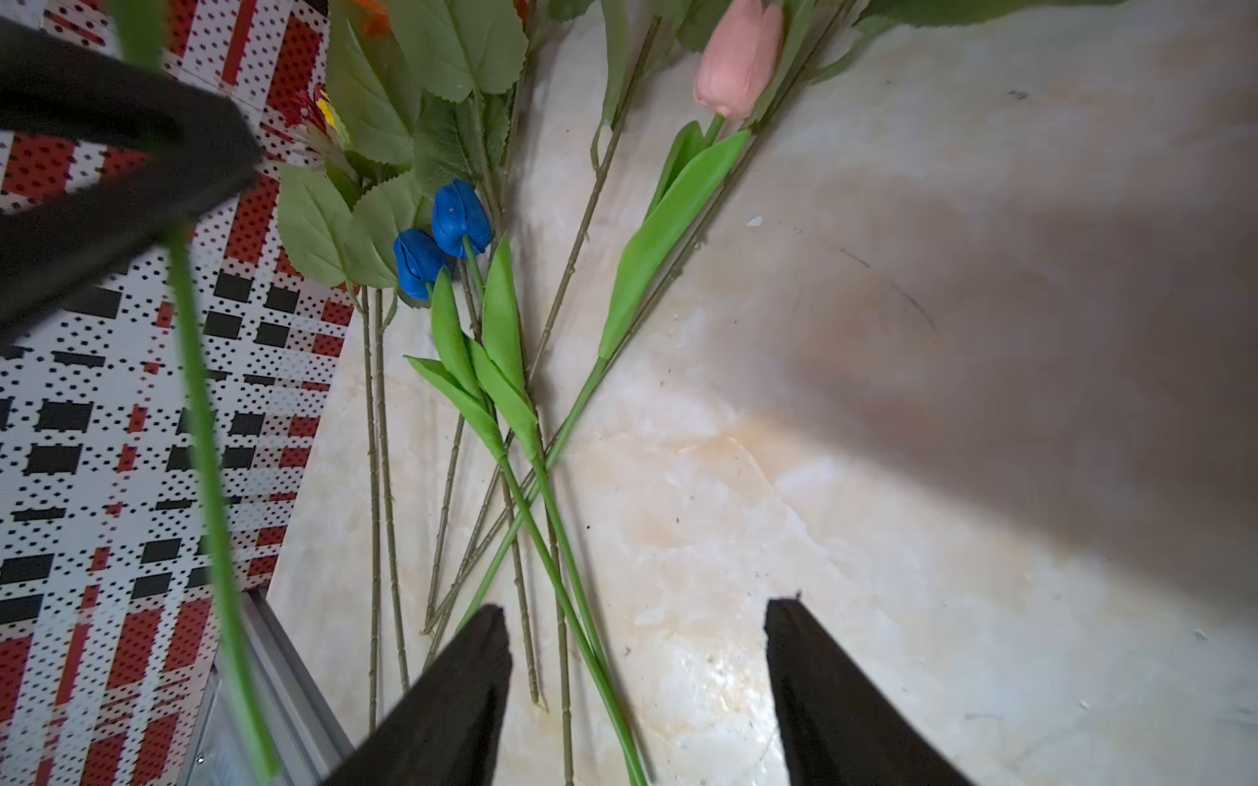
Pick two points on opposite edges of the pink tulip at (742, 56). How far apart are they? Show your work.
Actual span ≈ 3.1 cm
Edges: (709, 40), (773, 72)
Apparent span = sqrt((773 - 709)^2 + (72 - 40)^2) = 72 px
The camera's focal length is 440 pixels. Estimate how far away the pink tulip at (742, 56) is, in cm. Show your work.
Depth = focal length * actual span / apparent span = 440 * 3.1 / 72 = 18.9 cm
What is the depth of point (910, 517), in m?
0.163
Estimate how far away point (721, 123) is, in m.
0.214
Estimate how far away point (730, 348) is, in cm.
20.6
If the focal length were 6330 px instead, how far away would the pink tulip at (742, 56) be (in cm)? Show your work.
Depth = focal length * actual span / apparent span = 6330 * 3.1 / 72 = 272.5 cm
